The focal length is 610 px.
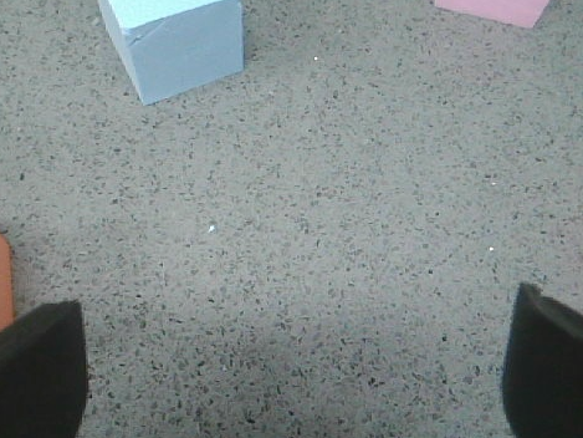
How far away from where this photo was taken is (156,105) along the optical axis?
333 mm

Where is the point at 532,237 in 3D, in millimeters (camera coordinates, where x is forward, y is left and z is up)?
(315, -124, -9)

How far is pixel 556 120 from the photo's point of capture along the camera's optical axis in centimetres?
34.7

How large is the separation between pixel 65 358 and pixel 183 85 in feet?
0.850

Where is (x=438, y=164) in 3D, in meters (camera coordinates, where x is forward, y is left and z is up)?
(0.329, -0.080, 0.029)

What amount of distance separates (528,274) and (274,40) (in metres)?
0.192

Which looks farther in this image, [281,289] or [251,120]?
[251,120]

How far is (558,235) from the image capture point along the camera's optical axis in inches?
12.47

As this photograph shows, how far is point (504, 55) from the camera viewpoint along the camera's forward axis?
0.364m

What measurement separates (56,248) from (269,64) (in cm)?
15.4

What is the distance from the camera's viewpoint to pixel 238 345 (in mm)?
282

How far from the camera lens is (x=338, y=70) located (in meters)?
0.351

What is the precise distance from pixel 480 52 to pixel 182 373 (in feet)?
0.820

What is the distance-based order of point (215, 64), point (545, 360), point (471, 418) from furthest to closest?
1. point (215, 64)
2. point (471, 418)
3. point (545, 360)

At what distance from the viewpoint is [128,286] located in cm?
29.0

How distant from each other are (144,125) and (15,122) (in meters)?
0.066

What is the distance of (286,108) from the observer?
337mm

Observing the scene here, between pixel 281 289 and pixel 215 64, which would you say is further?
pixel 215 64

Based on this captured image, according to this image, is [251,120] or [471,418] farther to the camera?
[251,120]

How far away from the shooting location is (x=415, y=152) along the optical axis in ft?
1.087

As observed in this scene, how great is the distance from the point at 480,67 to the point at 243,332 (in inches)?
8.23

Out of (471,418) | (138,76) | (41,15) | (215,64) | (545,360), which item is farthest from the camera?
(41,15)

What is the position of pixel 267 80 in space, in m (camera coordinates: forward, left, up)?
(0.345, 0.013, 0.079)
